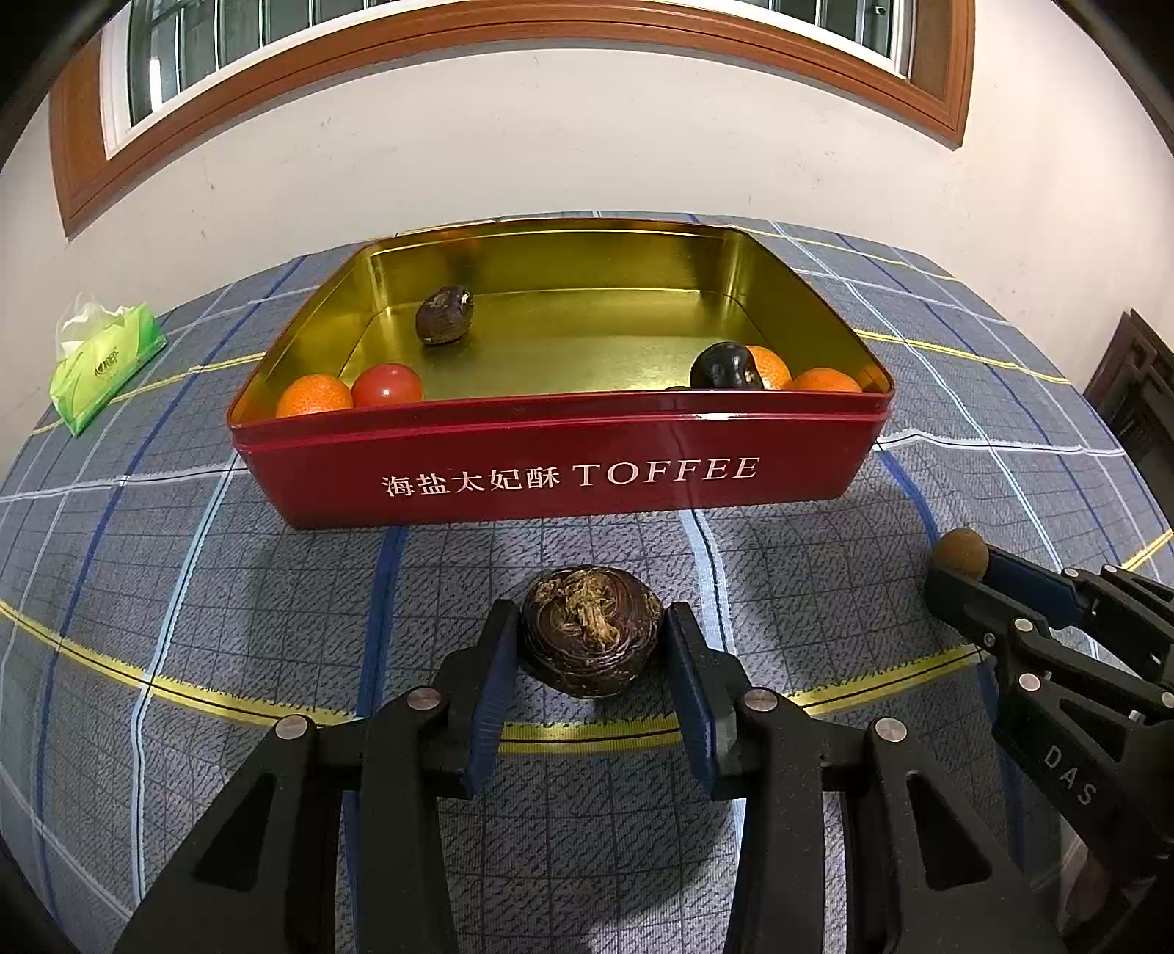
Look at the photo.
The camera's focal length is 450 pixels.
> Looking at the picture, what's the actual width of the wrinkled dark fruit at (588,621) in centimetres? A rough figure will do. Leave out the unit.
3
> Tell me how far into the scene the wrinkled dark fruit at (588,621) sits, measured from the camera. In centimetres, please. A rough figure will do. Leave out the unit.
10
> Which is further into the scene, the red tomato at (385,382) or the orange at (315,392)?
red tomato
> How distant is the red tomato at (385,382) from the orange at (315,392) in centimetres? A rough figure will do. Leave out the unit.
3
